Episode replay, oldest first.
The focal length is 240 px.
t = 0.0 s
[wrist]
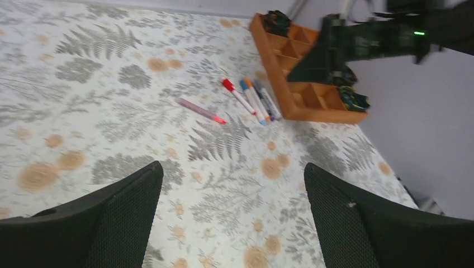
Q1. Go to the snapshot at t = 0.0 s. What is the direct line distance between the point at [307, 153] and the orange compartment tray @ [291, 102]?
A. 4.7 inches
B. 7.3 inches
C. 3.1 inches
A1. A

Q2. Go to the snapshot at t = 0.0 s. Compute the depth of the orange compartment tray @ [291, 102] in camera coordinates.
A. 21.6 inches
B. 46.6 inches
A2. A

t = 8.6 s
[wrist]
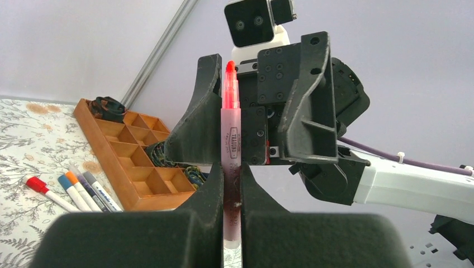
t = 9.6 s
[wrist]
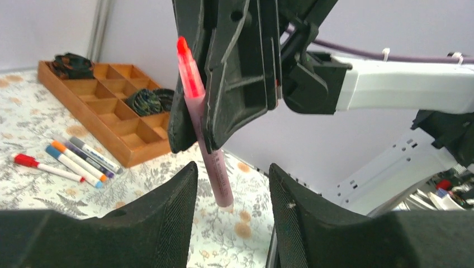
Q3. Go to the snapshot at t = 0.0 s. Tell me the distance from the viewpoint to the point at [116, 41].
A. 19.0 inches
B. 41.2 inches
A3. A

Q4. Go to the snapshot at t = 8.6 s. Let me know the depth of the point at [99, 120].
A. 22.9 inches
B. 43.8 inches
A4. A

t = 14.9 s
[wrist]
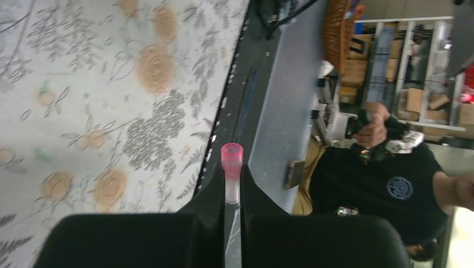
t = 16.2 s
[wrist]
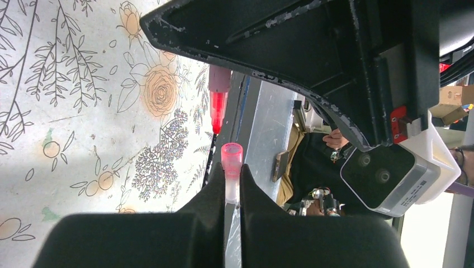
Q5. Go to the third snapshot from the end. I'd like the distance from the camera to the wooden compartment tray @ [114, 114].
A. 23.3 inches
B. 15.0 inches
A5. A

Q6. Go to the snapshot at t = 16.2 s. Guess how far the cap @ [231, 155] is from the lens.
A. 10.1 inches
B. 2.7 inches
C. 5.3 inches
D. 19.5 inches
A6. C

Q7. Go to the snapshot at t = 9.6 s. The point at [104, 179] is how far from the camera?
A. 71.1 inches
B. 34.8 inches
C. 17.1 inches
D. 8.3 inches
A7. C

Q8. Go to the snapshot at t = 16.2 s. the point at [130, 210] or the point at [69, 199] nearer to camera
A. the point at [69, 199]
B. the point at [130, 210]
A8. A

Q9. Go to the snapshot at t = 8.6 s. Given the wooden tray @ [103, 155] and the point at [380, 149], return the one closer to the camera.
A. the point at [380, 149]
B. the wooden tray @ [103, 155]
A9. B

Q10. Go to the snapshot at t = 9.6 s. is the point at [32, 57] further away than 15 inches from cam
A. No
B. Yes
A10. B

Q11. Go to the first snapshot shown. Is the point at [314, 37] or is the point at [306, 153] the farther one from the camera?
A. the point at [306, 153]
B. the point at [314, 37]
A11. B

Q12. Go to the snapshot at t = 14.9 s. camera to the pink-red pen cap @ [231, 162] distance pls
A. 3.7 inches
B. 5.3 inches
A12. B

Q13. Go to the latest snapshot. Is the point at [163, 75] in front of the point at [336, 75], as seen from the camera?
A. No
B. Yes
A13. A

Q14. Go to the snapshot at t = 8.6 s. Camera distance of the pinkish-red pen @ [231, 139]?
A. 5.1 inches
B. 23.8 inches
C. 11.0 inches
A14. A

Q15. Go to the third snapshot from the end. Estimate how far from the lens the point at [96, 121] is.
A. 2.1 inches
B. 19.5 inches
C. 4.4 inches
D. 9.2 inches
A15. B

